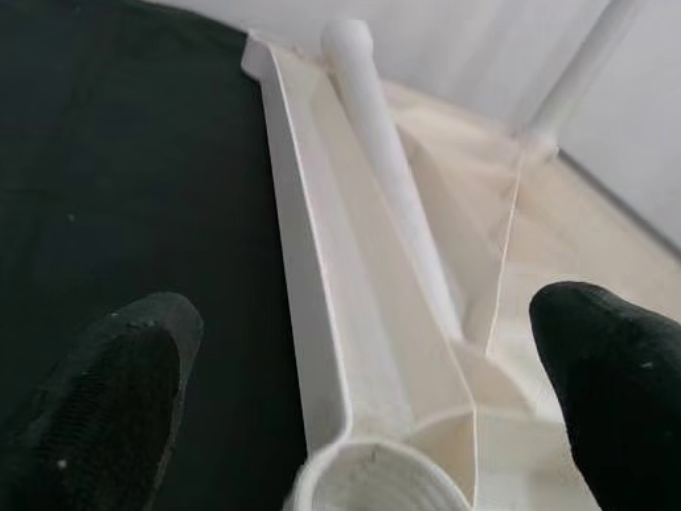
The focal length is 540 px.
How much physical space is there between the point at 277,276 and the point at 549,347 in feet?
0.578

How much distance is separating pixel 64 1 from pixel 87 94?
0.677ft

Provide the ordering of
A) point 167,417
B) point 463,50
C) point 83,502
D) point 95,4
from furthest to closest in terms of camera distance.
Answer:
point 463,50 > point 95,4 > point 167,417 > point 83,502

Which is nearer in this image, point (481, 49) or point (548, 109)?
point (548, 109)

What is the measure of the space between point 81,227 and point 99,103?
0.141 m

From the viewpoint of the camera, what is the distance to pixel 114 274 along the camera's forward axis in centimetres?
22.1

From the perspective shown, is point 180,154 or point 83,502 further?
point 180,154

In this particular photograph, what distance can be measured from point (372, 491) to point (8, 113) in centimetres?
28.4

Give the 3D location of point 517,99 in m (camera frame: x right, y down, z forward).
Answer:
(0.267, -0.234, 0.811)

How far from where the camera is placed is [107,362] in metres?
0.071

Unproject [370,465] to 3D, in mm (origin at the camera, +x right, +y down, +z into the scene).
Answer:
(8, 58, 148)

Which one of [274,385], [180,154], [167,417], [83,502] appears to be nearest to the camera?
[83,502]

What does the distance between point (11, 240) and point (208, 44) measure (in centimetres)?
37.8

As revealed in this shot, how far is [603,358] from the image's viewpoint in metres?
0.079

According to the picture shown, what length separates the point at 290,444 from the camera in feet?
0.601

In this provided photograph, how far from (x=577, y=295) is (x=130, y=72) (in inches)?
15.79

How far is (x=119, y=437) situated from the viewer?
0.068 meters

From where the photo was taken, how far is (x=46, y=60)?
0.371 metres

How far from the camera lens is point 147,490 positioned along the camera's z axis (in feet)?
0.248

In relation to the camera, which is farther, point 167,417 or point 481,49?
point 481,49

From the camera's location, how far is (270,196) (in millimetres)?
319

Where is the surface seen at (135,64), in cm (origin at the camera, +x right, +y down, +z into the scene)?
(-16.3, -15.3, 42.3)

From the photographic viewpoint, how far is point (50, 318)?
192mm
